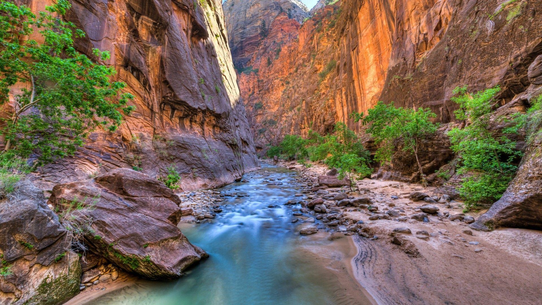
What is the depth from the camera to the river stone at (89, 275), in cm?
371.7
